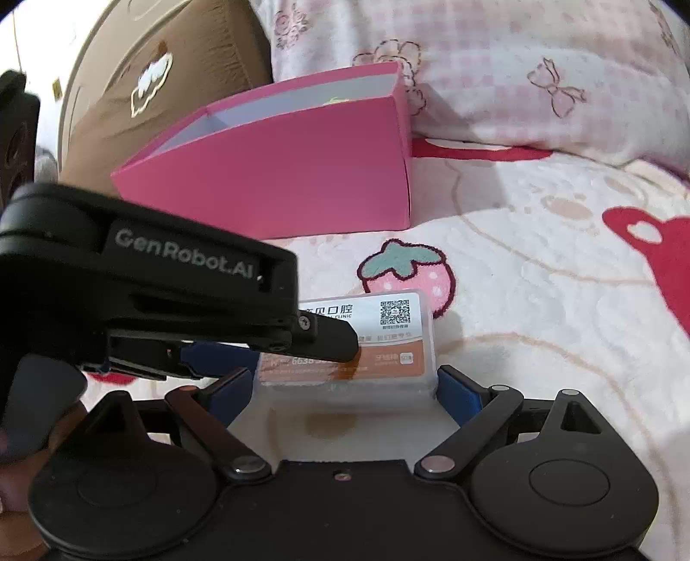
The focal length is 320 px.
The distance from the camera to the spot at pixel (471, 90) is 32cm.
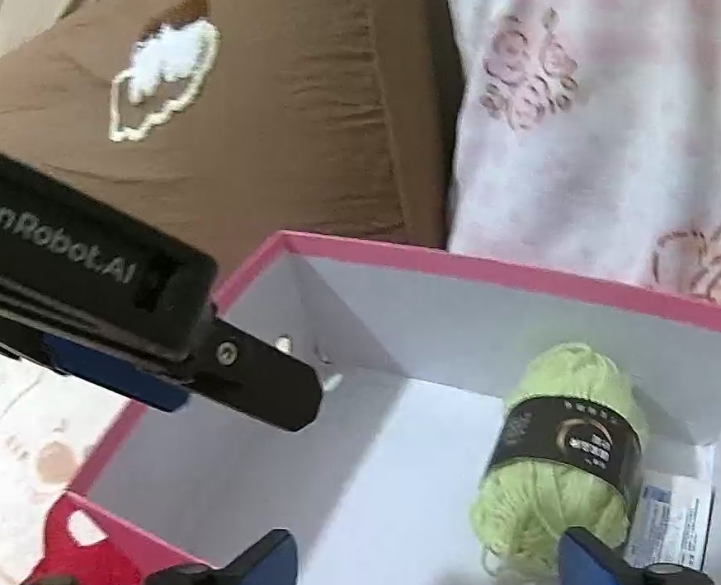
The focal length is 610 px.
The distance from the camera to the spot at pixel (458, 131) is 45cm.
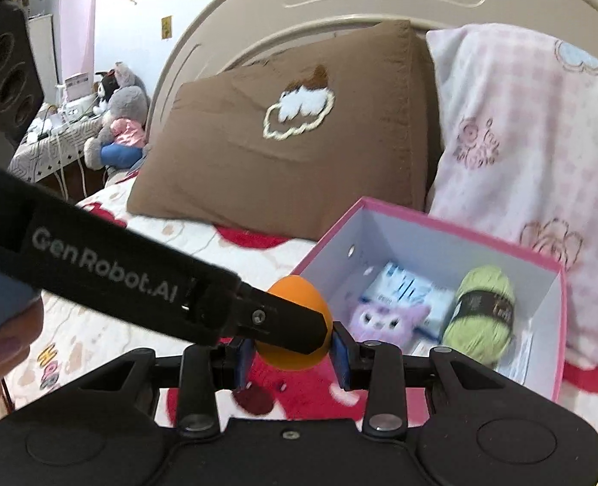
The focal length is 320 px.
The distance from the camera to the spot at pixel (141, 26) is 100cm.
